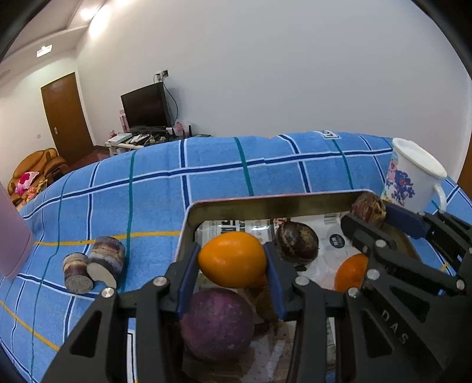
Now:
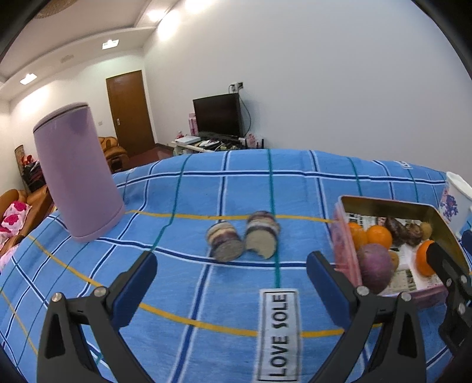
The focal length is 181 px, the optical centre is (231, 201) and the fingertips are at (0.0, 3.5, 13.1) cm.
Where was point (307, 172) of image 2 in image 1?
[172, 170]
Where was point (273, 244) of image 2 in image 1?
[112, 277]
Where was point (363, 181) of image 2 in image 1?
[255, 166]
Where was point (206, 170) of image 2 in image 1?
[78, 190]
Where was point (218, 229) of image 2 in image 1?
[66, 263]
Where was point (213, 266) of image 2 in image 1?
[75, 298]
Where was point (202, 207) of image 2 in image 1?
[76, 232]
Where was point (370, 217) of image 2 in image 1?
[258, 221]
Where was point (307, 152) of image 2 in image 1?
[177, 143]
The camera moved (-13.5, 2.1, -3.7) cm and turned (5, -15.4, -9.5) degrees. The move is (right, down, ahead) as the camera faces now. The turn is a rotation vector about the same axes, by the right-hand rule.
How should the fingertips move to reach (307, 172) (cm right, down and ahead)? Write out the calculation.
Match in image 1: (172, 170)
Lens distortion: too large to triangulate
Estimated depth ≈ 27.7 cm
Right of the camera ≈ 12.7 cm
Down from the camera ≈ -4.8 cm
Offset = (right, down, depth) - fingertips = (12.7, -4.8, 27.7) - (0.0, 3.5, 13.1) = (12.7, -8.3, 14.6) cm
Would closing now pinch that exact spot? no
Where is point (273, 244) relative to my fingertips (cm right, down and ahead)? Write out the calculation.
Match in image 1: (112, 277)
Lens distortion: too large to triangulate
Estimated depth ≈ 19.2 cm
Right of the camera ≈ 4.7 cm
Down from the camera ≈ 4.7 cm
Offset = (right, down, depth) - fingertips = (4.7, 4.7, 19.2) - (0.0, 3.5, 13.1) = (4.7, 1.2, 6.1) cm
Would closing now pinch that exact spot? no
